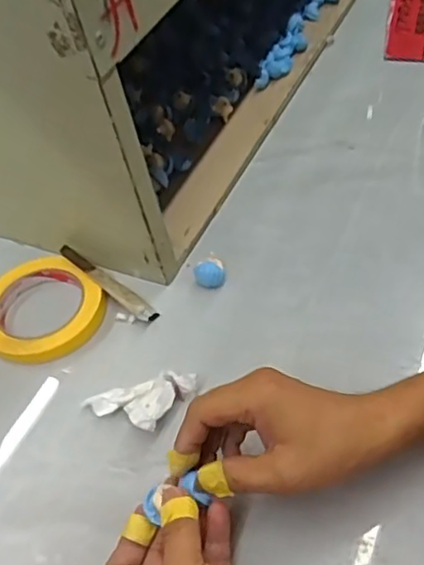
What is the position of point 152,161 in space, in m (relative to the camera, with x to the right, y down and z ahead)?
(-0.056, -0.120, 0.666)

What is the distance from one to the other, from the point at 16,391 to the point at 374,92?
516 mm

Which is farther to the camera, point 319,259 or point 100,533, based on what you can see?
point 319,259

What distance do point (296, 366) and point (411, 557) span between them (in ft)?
0.602

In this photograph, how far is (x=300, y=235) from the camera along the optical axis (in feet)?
2.021

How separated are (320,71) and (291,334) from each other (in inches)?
14.99

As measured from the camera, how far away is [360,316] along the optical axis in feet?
1.803

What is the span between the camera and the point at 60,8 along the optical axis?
16.45 inches

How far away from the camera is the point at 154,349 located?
1.820ft

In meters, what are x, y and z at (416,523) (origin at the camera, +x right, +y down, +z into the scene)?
(0.144, 0.170, 0.419)

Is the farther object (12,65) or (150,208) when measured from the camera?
(150,208)

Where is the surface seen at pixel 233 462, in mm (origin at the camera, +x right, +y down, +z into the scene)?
(14, 117, 401)

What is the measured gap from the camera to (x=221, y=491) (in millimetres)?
405

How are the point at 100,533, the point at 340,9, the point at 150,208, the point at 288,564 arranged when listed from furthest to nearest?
the point at 340,9, the point at 150,208, the point at 100,533, the point at 288,564

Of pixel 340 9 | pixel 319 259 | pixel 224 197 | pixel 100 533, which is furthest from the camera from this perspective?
pixel 340 9

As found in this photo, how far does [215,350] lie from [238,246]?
0.118 metres

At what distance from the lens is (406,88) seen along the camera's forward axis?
29.33 inches

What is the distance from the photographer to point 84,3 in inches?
16.50

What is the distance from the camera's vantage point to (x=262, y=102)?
2.397 feet

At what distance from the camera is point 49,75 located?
0.472m

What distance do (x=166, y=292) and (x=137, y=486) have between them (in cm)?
18.4

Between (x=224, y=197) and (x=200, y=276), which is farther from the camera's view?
(x=224, y=197)

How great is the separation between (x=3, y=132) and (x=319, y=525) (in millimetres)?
401
